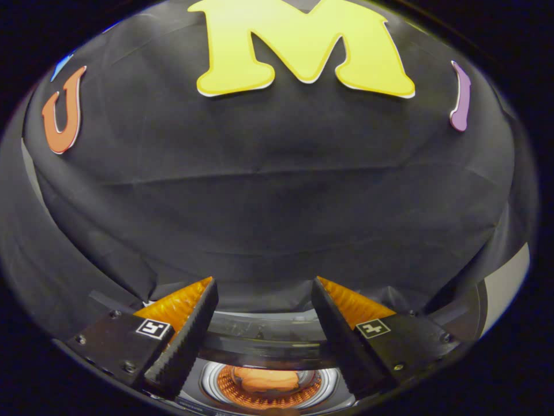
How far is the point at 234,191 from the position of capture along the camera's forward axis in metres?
0.388

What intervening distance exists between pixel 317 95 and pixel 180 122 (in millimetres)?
242

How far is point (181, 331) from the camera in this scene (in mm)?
66

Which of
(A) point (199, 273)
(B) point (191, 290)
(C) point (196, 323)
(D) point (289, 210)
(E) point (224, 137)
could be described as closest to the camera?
(C) point (196, 323)

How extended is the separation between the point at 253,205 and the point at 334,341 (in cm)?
35.6

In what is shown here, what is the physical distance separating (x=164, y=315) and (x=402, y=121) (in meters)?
0.460

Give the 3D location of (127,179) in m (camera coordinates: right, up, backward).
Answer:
(-0.363, 0.084, -0.352)

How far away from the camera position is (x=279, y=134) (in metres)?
0.306

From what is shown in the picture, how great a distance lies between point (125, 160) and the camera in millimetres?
316

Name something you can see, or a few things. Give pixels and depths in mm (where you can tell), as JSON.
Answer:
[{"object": "black cloth wall", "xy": [262, 202], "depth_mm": 408}, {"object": "orange garment", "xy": [265, 379]}, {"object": "dark curved band", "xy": [262, 347]}]

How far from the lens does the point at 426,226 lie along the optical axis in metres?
0.464

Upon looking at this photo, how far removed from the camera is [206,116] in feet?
0.903

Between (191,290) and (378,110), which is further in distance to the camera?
(378,110)

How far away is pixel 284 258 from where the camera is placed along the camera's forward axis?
1.704 ft

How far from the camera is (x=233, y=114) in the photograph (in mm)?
276

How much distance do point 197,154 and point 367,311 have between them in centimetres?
37.0

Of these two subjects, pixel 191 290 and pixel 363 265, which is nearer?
pixel 191 290

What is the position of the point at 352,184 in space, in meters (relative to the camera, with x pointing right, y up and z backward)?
(0.163, 0.060, -0.382)
